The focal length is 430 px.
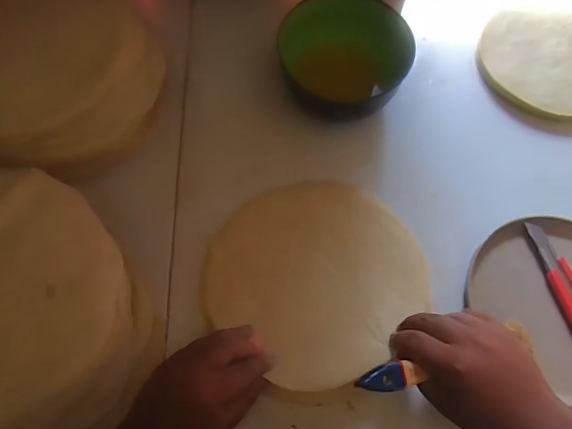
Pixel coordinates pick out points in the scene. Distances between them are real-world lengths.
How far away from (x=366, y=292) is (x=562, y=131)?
1.036ft

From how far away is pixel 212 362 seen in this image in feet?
1.210

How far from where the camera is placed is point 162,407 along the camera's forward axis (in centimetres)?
35.6

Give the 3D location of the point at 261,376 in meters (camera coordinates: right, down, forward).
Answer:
(-0.023, 0.147, 0.393)

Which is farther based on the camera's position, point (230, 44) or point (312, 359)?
point (230, 44)

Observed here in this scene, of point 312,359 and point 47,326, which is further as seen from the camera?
point 312,359

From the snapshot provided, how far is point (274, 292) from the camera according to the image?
1.454ft

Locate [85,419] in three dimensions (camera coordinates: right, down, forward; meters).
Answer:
(-0.176, 0.179, 0.373)

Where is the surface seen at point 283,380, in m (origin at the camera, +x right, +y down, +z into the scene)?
(-0.002, 0.151, 0.393)

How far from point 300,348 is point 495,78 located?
41.6 cm

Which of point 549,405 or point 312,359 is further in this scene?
point 312,359

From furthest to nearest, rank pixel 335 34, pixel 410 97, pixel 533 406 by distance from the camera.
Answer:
pixel 410 97, pixel 335 34, pixel 533 406

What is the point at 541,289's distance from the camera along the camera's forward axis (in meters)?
0.463

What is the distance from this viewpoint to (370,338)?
1.387 feet

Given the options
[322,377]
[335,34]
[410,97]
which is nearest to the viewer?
[322,377]

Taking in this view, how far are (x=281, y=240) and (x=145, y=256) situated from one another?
14.5 cm

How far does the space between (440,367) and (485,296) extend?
0.464 ft

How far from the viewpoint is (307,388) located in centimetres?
39.1

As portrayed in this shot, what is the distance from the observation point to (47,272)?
14.09 inches

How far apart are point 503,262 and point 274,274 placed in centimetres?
24.8

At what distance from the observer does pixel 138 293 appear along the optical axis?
1.418 feet

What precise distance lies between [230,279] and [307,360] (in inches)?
4.36

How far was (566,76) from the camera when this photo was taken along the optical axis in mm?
545
